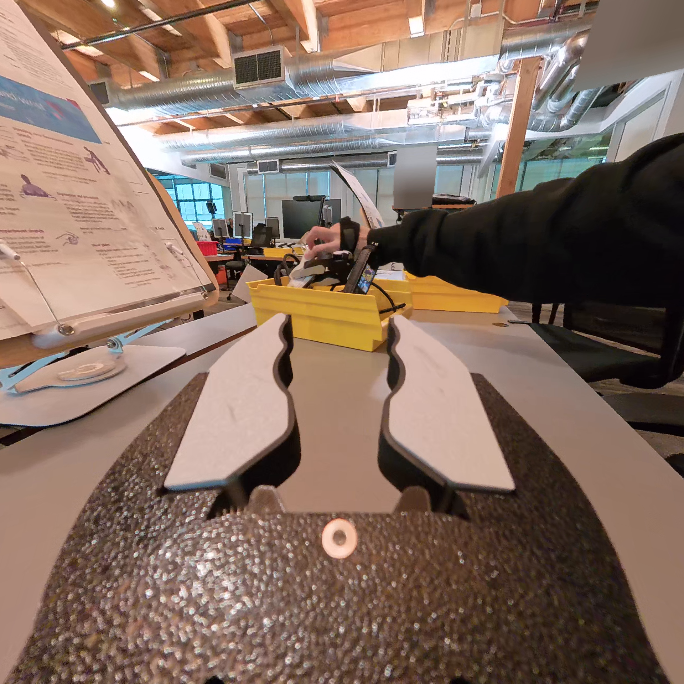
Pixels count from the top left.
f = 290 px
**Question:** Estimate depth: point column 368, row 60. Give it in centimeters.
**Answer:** Around 303.8 cm.

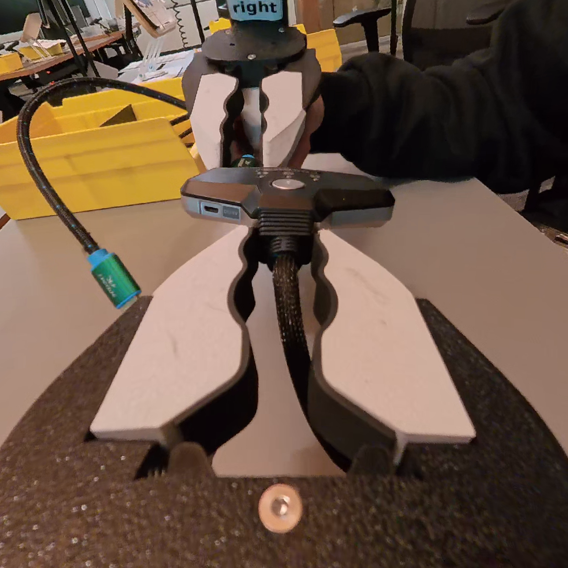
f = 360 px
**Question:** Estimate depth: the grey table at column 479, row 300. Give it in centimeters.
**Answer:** Around 24.9 cm.

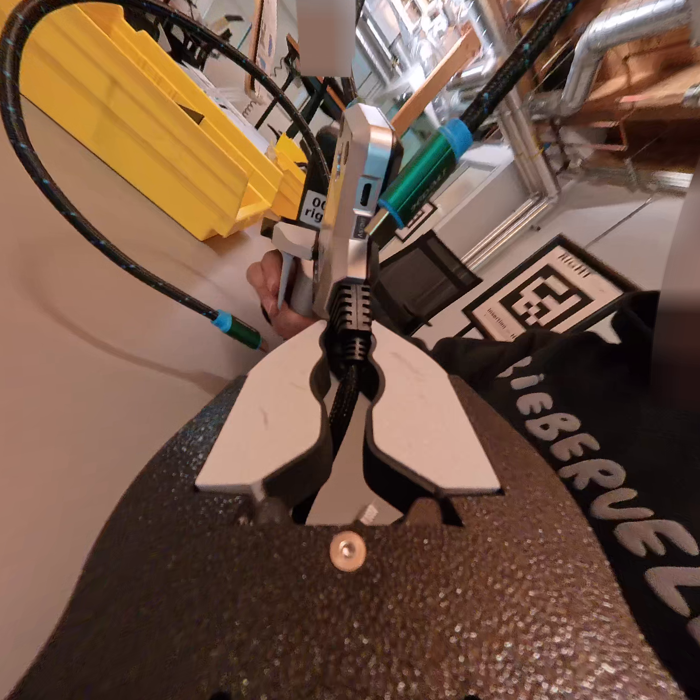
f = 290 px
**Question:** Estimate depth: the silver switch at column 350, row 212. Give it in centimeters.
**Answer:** Around 11.9 cm.

